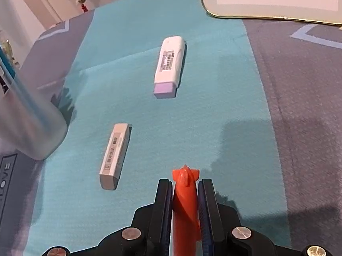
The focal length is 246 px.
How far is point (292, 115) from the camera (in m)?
0.196
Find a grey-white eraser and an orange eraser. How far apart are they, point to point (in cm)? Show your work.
Grey-white eraser: pixel (115, 156), depth ≈ 21.6 cm
Orange eraser: pixel (184, 217), depth ≈ 11.3 cm
Offset across the image ≈ 6.5 cm
Depth offset = 21.6 − 11.3 = 10.3 cm
Straight-line distance = √(offset across the image² + depth offset²) = √(6.5² + 10.3²) = 12.2 cm
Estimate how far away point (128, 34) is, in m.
0.335
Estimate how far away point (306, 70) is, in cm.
21.6
